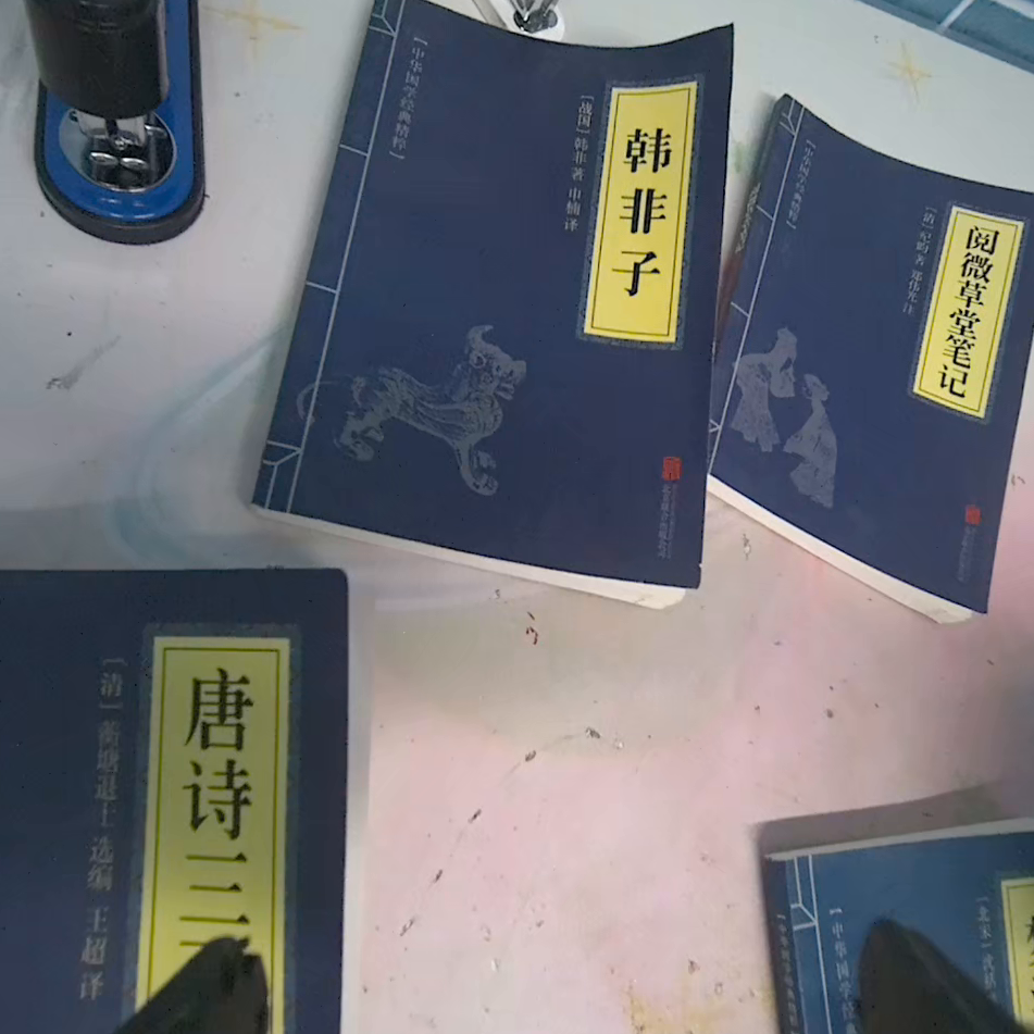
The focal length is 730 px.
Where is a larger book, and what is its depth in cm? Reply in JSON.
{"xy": [486, 431], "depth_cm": 22.1}
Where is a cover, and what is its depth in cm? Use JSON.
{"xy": [877, 326], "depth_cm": 29.6}
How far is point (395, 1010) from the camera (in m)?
0.183
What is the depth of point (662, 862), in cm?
22.0
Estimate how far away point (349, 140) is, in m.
0.233
